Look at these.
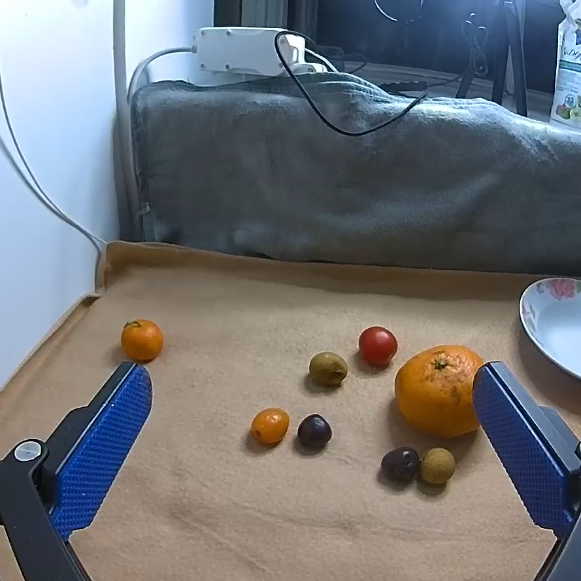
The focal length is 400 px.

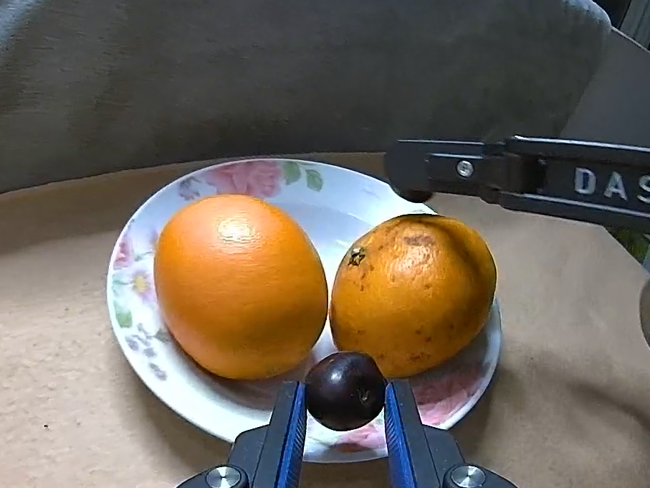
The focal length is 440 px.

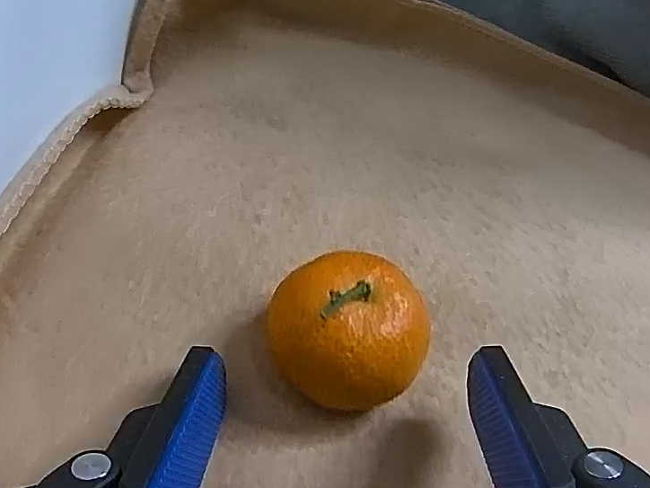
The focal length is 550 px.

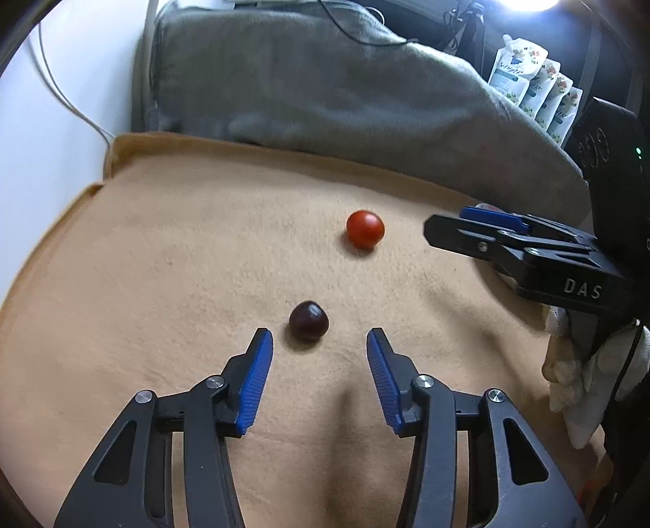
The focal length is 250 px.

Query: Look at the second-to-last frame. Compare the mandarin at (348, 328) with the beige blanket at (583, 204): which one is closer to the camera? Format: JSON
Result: {"answer": "mandarin"}
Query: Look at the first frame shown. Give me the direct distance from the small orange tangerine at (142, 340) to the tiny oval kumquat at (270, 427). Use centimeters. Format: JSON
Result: {"answer_cm": 13.4}
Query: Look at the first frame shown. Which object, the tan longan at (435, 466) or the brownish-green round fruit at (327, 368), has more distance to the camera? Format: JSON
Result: {"answer": "brownish-green round fruit"}
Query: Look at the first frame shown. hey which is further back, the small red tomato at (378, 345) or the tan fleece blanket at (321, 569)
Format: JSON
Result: {"answer": "small red tomato"}
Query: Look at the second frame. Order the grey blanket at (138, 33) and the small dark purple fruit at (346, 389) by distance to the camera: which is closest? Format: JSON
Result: {"answer": "small dark purple fruit"}
